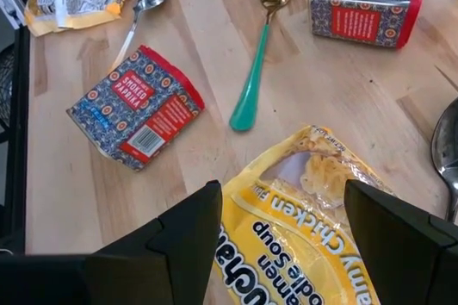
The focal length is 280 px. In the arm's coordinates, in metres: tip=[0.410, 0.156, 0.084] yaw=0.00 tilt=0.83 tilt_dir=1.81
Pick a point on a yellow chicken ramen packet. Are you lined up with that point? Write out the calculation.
Yellow chicken ramen packet: at (308, 220)
Spot straight below the gripper: (306, 221)
Offset right in the picture ≈ 0.001 m
Offset up in the picture ≈ 0.000 m
Picture right, in the arm's axes = (cos(yaw), sin(yaw)) = (cos(0.00), sin(0.00)) = (1.000, 0.000)
Picture up, in the arm's axes = (-sin(yaw), cos(yaw)) = (0.000, 1.000)
Move = offset right · picture right + offset up · picture up = 0.001 · (1.000, 0.000) + 0.000 · (0.000, 1.000) = (0.001, 0.000) m
Goal = tip + move = (0.410, 0.156) + (0.001, 0.000) = (0.411, 0.156) m
Distance to move = √(0.001² + 0.000²) = 0.001 m
Lined up (within 0.02 m)? 0.001 < 0.02, so yes
